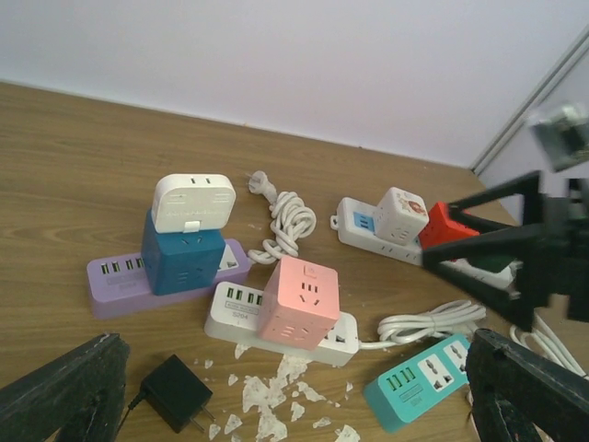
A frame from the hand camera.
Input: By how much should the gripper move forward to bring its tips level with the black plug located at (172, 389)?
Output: 5.2 in forward.
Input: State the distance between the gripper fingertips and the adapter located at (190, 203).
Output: It's 8.8 in.
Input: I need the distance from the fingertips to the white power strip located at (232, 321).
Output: 10.4 in away.
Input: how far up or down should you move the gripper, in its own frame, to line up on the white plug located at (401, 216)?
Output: The TCP, moving up or down in the gripper's own frame to center on the white plug located at (401, 216), needs to go 5.1 in down.
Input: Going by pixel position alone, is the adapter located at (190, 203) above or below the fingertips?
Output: In the image, the adapter located at (190, 203) is above the fingertips.
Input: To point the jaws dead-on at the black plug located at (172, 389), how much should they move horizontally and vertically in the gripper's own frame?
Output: Needs 3.9 in to the left and 6.8 in down to point at the black plug located at (172, 389).
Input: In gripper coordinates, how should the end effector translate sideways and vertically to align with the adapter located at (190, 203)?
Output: Aligning the claw with the adapter located at (190, 203) in the gripper frame takes 3.3 in to the left and 1.5 in down.
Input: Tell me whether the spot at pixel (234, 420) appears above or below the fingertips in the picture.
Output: The spot at pixel (234, 420) appears below the fingertips in the picture.
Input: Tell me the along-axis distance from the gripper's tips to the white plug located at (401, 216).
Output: I'd say 14.8 in.
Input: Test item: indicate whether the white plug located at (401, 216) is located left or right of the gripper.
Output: Pretty sure it's right.
